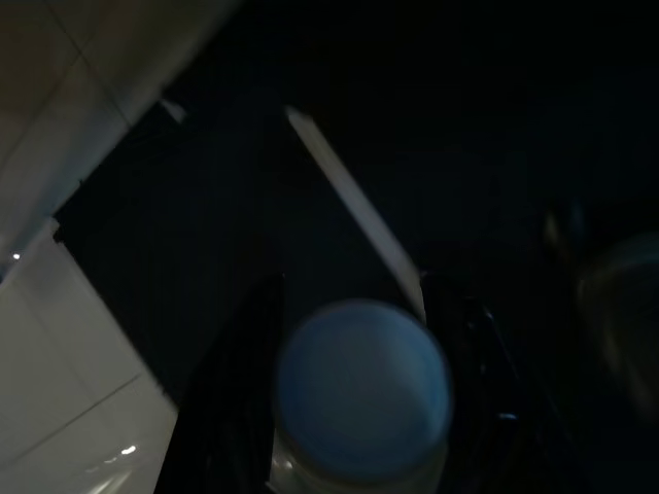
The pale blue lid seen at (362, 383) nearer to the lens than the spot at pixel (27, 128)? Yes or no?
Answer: yes
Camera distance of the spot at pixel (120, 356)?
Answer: 820 mm
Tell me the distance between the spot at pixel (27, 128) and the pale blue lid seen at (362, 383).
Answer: 1006 mm
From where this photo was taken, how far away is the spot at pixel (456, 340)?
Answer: 81 mm
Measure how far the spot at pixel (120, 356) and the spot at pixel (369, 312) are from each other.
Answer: 873 mm
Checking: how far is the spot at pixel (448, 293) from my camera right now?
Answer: 93 mm
